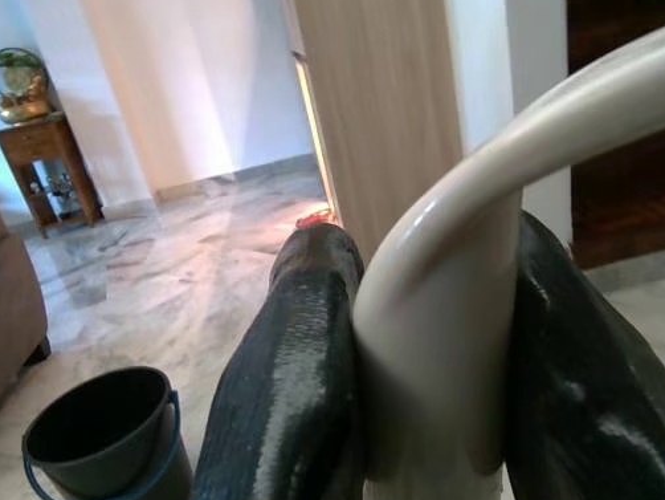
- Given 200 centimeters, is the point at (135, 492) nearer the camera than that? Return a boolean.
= True
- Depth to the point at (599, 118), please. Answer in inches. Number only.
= 2.6
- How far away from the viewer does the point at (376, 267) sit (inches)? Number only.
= 2.4
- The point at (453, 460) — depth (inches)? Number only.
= 2.7
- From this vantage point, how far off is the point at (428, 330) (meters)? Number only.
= 0.060
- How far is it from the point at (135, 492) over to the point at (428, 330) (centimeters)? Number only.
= 103.7
